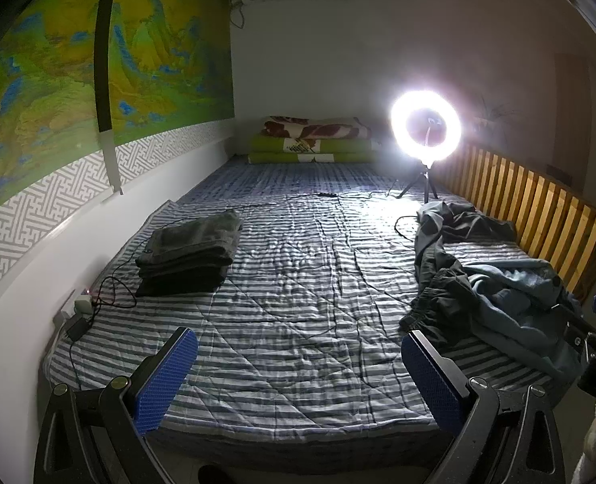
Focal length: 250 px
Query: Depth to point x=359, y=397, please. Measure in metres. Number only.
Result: 0.326
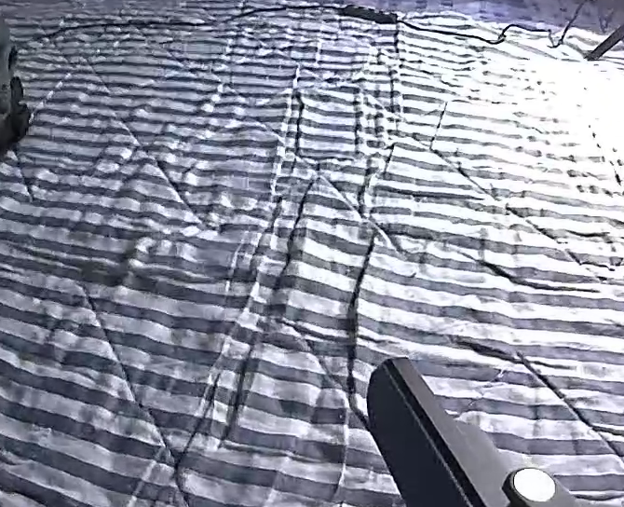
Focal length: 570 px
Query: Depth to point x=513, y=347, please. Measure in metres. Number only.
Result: 0.344
